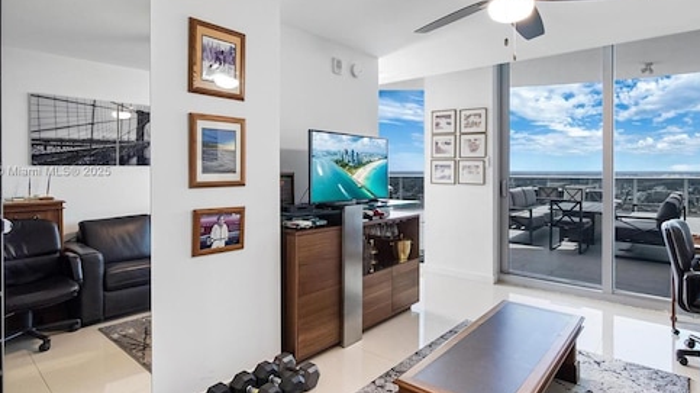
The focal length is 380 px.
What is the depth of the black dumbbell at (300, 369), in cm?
245.7
